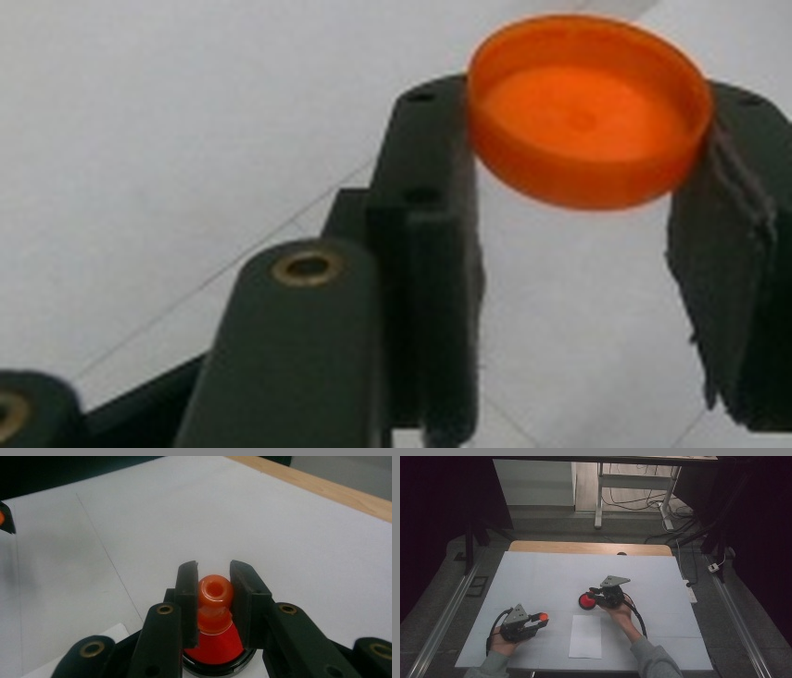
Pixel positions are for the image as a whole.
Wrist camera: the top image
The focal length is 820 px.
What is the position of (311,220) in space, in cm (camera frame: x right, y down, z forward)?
(-1.8, -0.1, 18.5)

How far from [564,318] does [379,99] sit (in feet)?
0.242

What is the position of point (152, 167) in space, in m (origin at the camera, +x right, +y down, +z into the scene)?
(-0.054, -0.013, 0.197)

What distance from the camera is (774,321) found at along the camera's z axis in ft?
0.268

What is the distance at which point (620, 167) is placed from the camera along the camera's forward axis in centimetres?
9.6

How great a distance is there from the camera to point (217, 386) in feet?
0.218

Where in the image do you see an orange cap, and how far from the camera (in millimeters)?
[590, 114], 105 millimeters

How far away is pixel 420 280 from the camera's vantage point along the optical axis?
0.083 meters

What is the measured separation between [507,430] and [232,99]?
0.350 ft

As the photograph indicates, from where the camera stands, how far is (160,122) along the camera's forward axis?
0.671 feet

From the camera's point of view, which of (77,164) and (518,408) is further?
(77,164)

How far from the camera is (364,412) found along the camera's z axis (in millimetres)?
62

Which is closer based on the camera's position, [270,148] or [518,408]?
[518,408]

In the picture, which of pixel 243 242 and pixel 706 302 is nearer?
pixel 706 302

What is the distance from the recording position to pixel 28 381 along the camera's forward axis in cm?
7.0

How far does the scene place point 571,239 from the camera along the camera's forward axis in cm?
17.6

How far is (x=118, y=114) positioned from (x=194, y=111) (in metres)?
0.018

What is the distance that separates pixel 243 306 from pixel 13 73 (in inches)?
6.62
